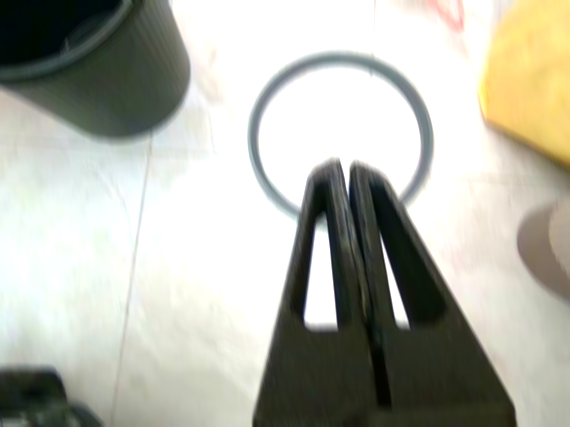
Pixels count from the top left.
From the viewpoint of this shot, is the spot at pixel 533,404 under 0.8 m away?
yes

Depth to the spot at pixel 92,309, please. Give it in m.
approx. 0.656 m

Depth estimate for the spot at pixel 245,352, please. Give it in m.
approx. 0.640 m

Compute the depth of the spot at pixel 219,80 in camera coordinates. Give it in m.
approx. 0.691 m

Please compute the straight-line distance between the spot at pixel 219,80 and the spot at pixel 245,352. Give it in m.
approx. 0.380 m

